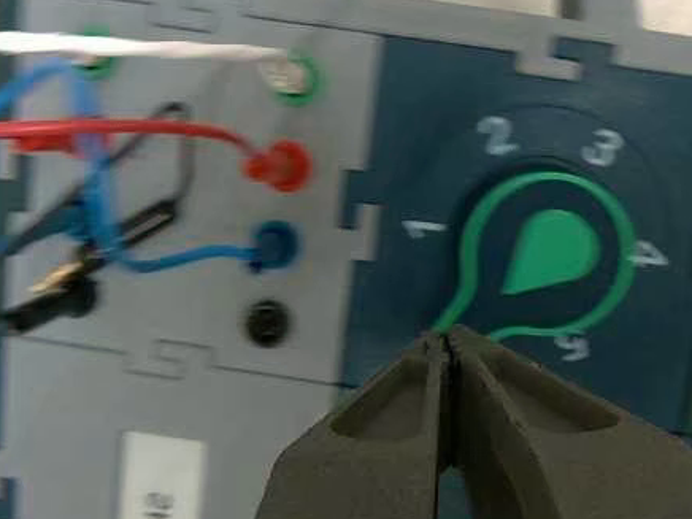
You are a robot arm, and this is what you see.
[INFO] distance between the knob at pixel x=553, y=251 and the surface at x=278, y=269 (cm): 7.6
[INFO] depth to the knob at pixel x=553, y=251 (cm): 16.6
[INFO] the surface at x=170, y=3 camera depth (cm): 18.7
[INFO] distance from camera to the surface at x=278, y=269 (cm): 19.6
[INFO] more remote of the surface at x=662, y=123 and the surface at x=691, y=15: surface at x=691, y=15
[INFO] measured distance the surface at x=207, y=392 to the surface at x=545, y=413 (cm): 13.4
[INFO] the surface at x=207, y=392 depth (cm): 20.7
